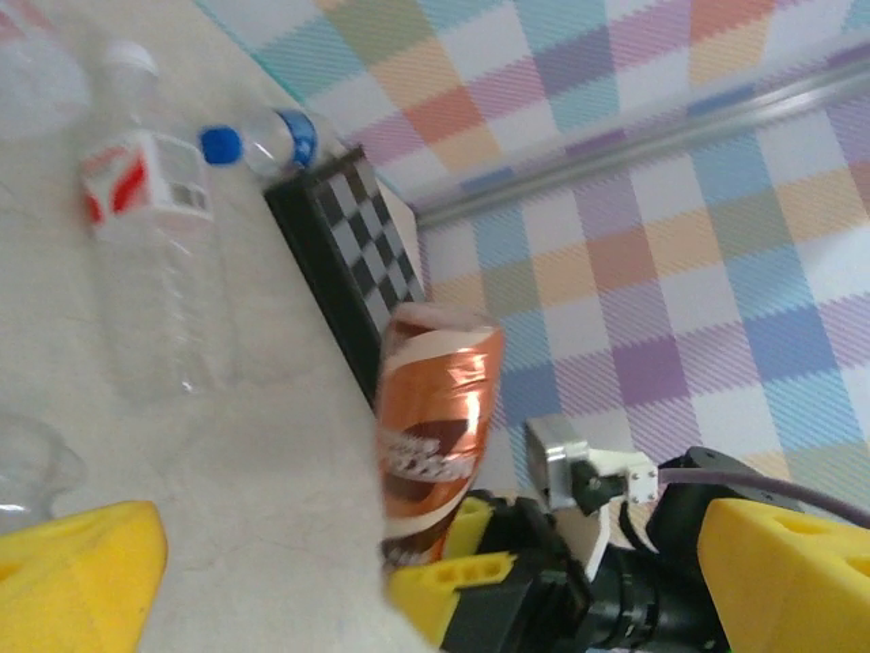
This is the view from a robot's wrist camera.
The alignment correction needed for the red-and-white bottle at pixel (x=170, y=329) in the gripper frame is 14.8 cm left and 6.3 cm down.
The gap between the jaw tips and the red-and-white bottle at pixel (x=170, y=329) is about 26.2 cm.
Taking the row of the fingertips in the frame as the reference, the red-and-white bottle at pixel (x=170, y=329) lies above it.
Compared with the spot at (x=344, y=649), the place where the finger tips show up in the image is higher.
